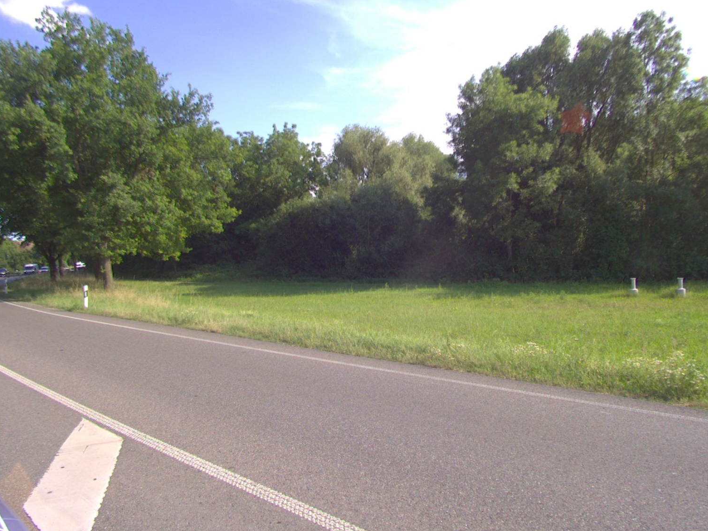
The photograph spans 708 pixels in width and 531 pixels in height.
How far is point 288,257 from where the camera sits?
1849 inches

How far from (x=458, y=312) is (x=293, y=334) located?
990cm

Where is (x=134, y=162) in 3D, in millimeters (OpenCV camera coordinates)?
(-14442, -6588, 31229)

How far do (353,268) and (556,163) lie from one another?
18.3m

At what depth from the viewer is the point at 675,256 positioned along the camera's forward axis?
29.2m

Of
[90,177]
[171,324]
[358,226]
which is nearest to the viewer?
[171,324]

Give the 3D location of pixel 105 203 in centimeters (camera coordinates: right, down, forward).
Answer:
(-1367, -333, 2613)

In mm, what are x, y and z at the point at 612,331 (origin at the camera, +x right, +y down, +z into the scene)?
(6960, 1725, 12582)

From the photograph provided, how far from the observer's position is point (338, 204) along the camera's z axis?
41.9 meters

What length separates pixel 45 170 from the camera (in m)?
26.3

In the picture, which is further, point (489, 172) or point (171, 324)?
point (489, 172)

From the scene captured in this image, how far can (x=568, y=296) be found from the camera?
23067 mm

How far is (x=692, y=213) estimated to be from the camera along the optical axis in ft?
95.1

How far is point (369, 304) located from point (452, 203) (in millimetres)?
16117

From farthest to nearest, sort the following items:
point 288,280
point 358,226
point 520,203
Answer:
point 288,280, point 358,226, point 520,203

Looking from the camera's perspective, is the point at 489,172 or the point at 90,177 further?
the point at 489,172

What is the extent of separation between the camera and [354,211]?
40608 millimetres

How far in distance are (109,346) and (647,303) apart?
809 inches

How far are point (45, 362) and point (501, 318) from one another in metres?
13.3

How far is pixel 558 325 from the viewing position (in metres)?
14.1

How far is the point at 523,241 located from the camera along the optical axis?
35.0 m

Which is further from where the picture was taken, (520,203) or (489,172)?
(520,203)

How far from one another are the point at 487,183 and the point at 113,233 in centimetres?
2421
